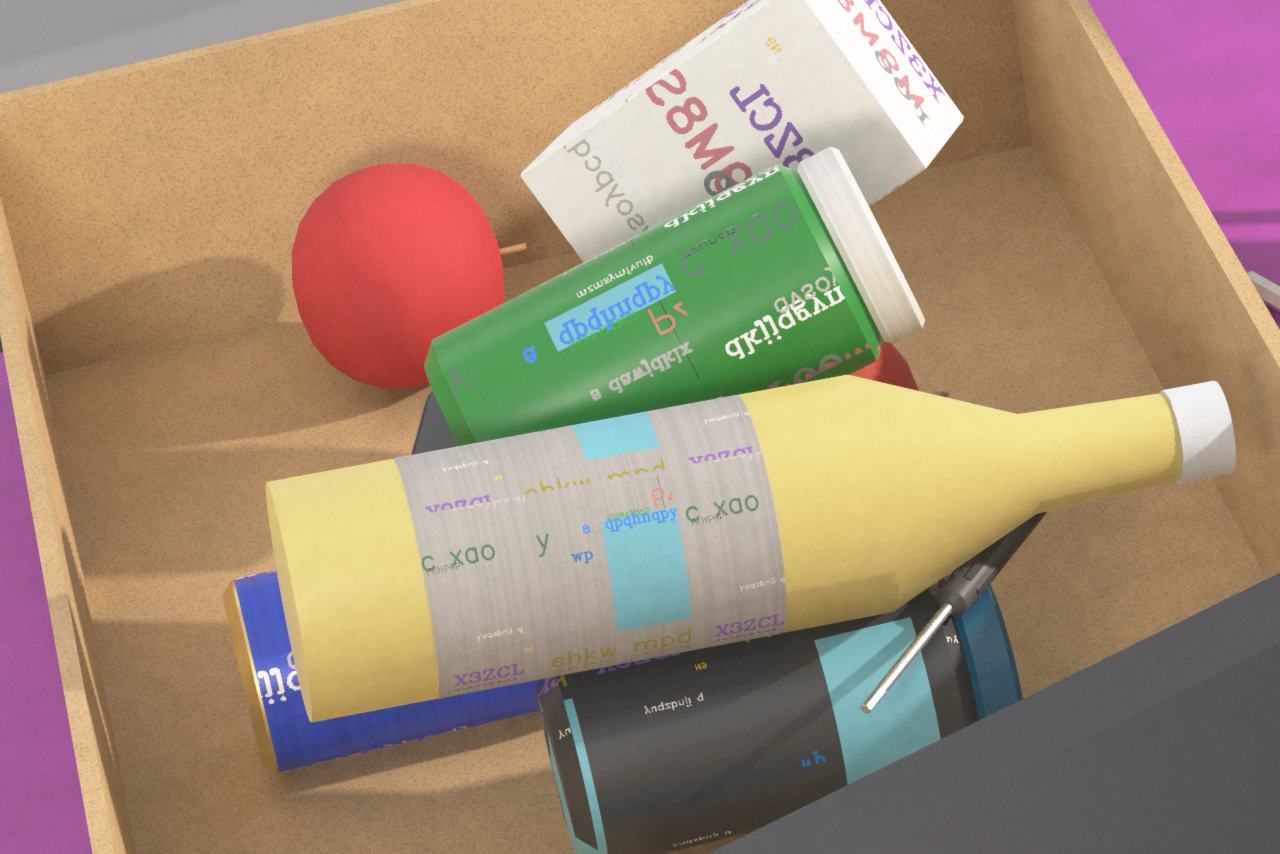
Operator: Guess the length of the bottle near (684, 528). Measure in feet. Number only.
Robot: 1.0
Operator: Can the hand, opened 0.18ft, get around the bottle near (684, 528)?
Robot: no
